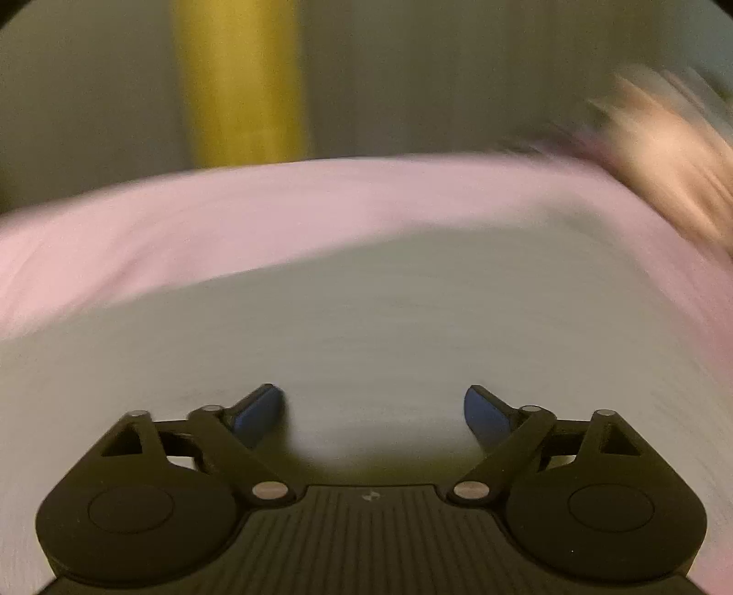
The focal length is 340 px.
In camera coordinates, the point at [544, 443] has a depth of 77 mm.
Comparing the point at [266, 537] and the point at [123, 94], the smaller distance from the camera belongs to the point at [266, 537].
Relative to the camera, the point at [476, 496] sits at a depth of 56 mm.
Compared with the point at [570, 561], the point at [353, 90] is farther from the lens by 873 mm.
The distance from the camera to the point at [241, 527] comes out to 47 mm.
